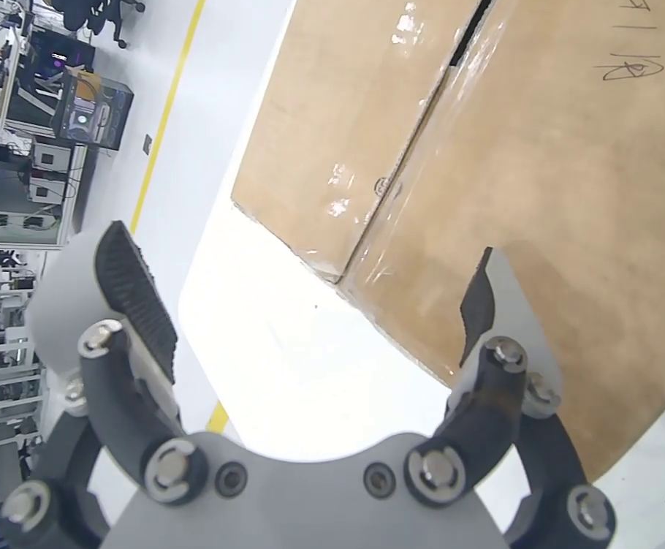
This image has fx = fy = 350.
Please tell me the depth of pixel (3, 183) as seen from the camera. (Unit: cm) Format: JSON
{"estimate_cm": 268.7}

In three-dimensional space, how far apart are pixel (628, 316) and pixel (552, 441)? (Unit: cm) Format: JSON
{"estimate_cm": 5.8}

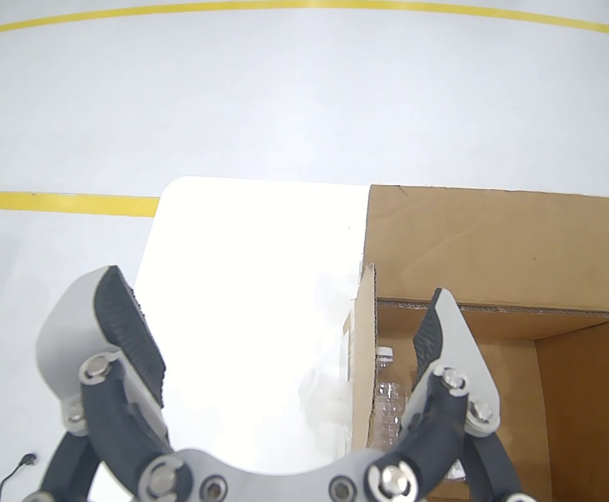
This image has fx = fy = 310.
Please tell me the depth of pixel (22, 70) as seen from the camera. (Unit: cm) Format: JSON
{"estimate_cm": 169.3}

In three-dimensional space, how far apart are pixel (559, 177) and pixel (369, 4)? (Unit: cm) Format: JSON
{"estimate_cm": 143.9}

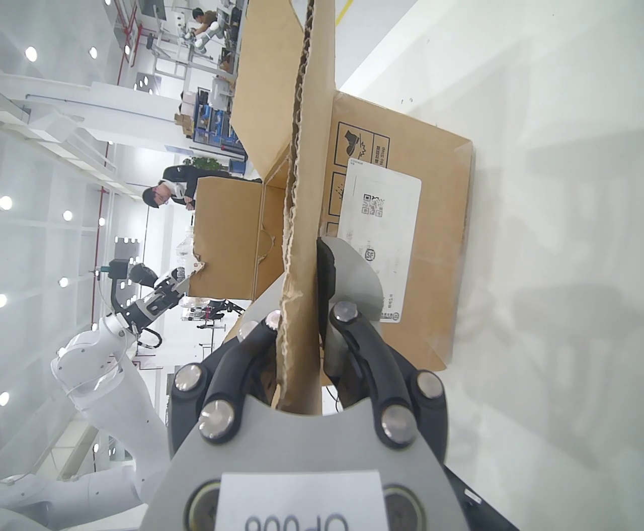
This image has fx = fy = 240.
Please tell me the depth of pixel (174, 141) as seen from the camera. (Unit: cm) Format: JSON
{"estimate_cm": 498.5}

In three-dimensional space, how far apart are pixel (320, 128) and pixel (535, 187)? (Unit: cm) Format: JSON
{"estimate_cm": 19.8}

